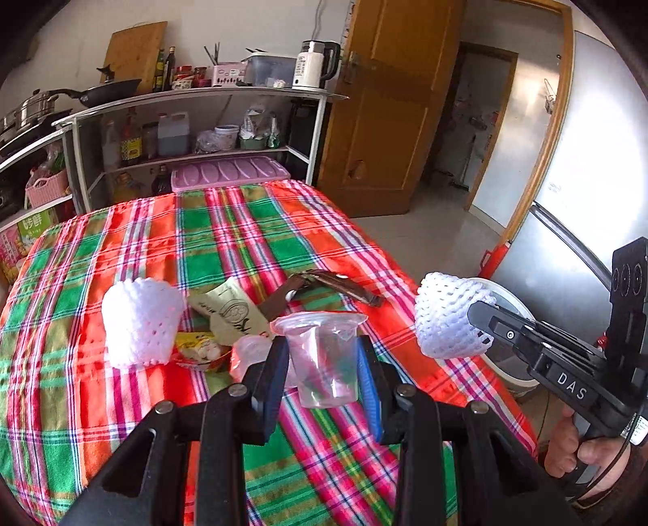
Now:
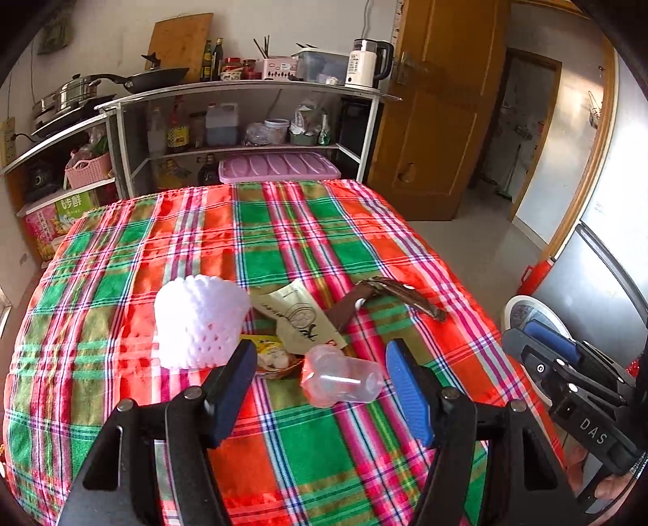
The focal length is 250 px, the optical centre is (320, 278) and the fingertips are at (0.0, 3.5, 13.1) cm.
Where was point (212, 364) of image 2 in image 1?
[155, 361]
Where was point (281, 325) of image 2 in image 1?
[214, 321]
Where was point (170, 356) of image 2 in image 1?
[114, 355]
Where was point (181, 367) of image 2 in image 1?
[128, 367]
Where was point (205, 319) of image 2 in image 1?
[143, 318]
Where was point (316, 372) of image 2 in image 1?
[243, 360]
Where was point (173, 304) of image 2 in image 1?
[114, 307]
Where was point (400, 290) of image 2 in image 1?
[333, 280]
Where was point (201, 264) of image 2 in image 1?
[146, 271]
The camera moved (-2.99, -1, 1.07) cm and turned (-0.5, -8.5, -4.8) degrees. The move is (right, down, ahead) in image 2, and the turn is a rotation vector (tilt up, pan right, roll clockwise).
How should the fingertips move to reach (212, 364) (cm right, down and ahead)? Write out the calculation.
Same point in image 1: (155, 361)
Lens distortion: too large to triangulate
Depth by eye ≈ 15.0 cm
Right of the camera ≈ -7.2 cm
Down from the camera ≈ 5.8 cm
Offset = (right, down, depth) - fingertips = (-7.2, 5.8, 15.0) - (0.0, 3.5, 13.1) = (-7.2, 2.3, 1.9) cm
Is that point where the fingertips would close? no
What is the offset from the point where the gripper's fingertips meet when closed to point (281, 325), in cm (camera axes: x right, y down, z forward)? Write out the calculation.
Same point in image 1: (214, 321)
Lens distortion: too large to triangulate
Depth by eye ≈ 19.0 cm
Right of the camera = (x - centre x) · depth / focal length = (281 - 320) · 19.0 / 250 = -3.0 cm
Down from the camera = (y - centre y) · depth / focal length = (325 - 278) · 19.0 / 250 = 3.6 cm
Offset = (right, down, depth) - fingertips = (-3.0, 3.6, 19.0) - (0.0, 3.5, 13.1) = (-3.0, 0.1, 5.9) cm
Is that point where the fingertips would close? no
